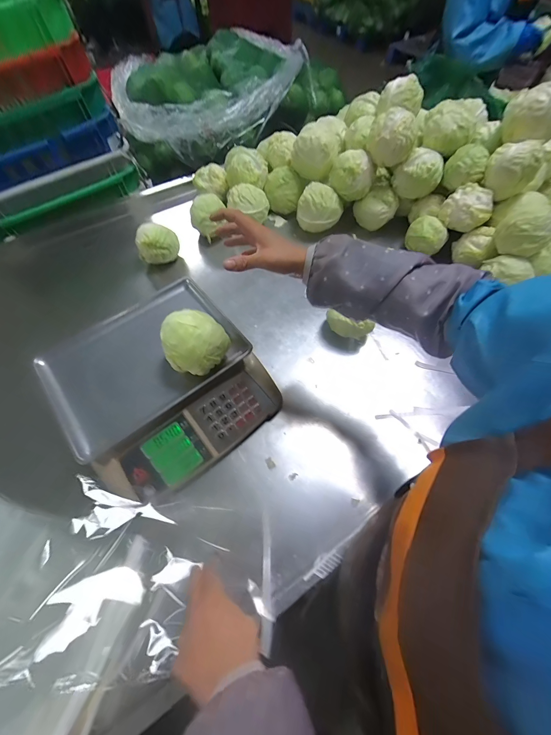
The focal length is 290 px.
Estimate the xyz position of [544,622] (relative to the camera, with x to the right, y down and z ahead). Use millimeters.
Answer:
(138, 130, 147)

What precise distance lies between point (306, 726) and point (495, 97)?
66.91 inches

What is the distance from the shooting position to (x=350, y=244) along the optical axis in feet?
1.190

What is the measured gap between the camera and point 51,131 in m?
0.896

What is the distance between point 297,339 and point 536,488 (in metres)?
0.538

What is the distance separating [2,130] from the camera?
832mm

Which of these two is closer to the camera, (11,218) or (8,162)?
(8,162)

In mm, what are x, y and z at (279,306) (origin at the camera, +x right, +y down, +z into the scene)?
(11, -160, 758)

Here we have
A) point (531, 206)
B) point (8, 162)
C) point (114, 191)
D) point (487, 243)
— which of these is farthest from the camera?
point (114, 191)

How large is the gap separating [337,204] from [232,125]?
1037mm

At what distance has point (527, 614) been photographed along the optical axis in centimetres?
15.2

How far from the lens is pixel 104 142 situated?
1.015 meters

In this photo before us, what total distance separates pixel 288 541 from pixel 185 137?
5.831 feet

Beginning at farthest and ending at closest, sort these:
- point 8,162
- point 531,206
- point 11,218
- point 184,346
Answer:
point 11,218, point 8,162, point 531,206, point 184,346

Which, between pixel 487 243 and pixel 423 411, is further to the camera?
pixel 487 243

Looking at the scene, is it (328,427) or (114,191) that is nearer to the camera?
(328,427)

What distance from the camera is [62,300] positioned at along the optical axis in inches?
48.36

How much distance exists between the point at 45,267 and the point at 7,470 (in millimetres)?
792

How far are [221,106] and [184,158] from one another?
0.991 feet

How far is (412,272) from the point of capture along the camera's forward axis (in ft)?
1.189

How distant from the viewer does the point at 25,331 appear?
4.047 feet

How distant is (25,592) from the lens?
448 millimetres

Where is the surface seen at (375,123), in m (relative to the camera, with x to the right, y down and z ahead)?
(0.248, -0.605, 0.712)
